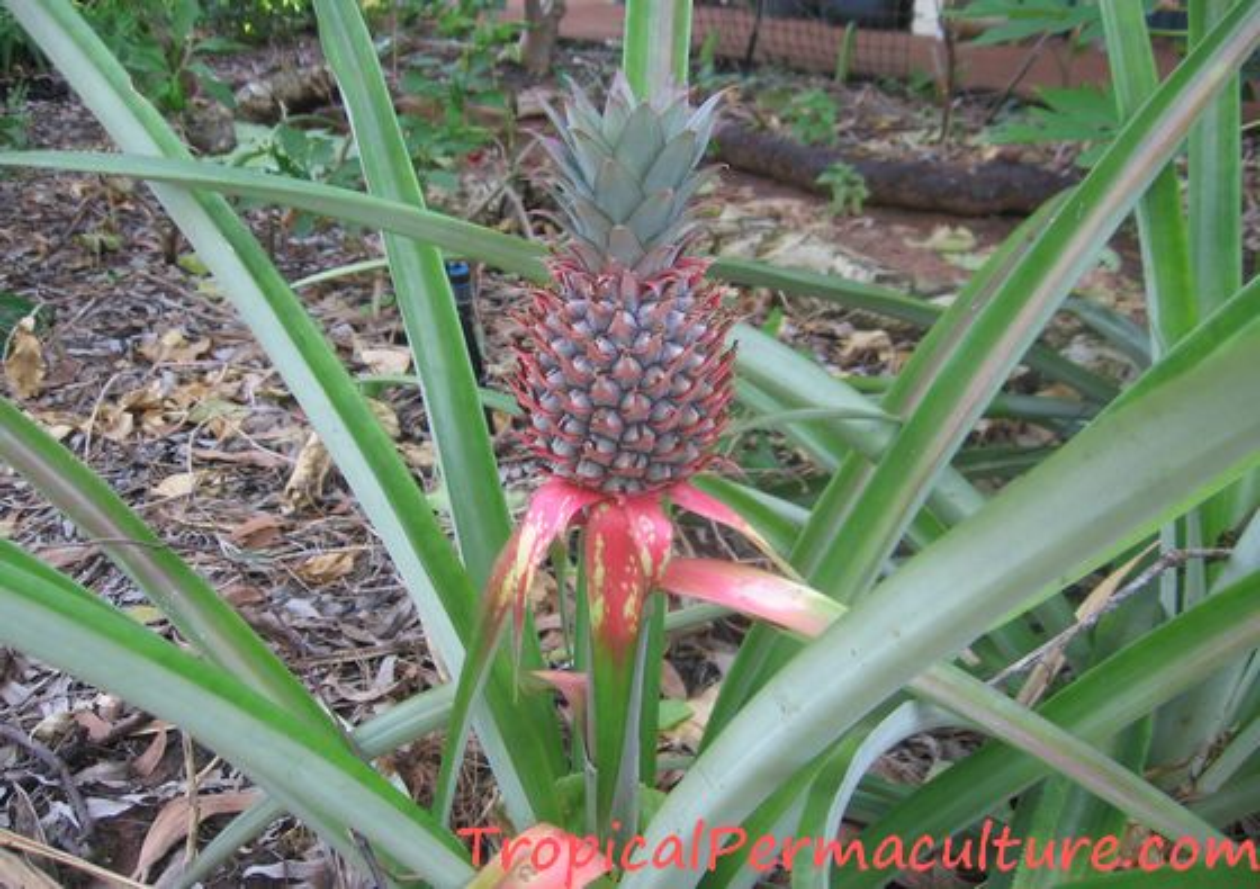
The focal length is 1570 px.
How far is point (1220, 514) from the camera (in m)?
0.945
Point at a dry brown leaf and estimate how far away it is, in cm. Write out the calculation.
Pixel: (178, 824)
Endpoints: (131, 874), (255, 793)
Span in the image = sqrt((255 - 131)^2 + (874 - 793)^2) = 148 px
Physical span ≈ 9.3 cm
Depth = focal length * physical span / span in the image = 1570 * 9.3 / 148 = 98.7 cm
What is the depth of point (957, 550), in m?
0.562
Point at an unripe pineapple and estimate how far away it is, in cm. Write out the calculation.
Pixel: (628, 302)
Endpoints: (619, 491), (628, 86)
Span in the image = sqrt((628 - 619)^2 + (491 - 86)^2) = 405 px
Physical span ≈ 18.1 cm
Depth = focal length * physical span / span in the image = 1570 * 18.1 / 405 = 70.2 cm
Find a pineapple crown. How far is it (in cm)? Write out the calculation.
Pixel: (628, 176)
Endpoints: (613, 268), (624, 75)
Span in the image = sqrt((624 - 613)^2 + (268 - 75)^2) = 193 px
Physical span ≈ 8.6 cm
Depth = focal length * physical span / span in the image = 1570 * 8.6 / 193 = 70.0 cm
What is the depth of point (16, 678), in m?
1.117
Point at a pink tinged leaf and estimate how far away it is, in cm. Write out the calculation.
Pixel: (493, 615)
Endpoints: (435, 809), (561, 480)
Span in the image = sqrt((561 - 435)^2 + (809 - 480)^2) = 352 px
Physical span ≈ 15.5 cm
Depth = focal length * physical span / span in the image = 1570 * 15.5 / 352 = 69.1 cm
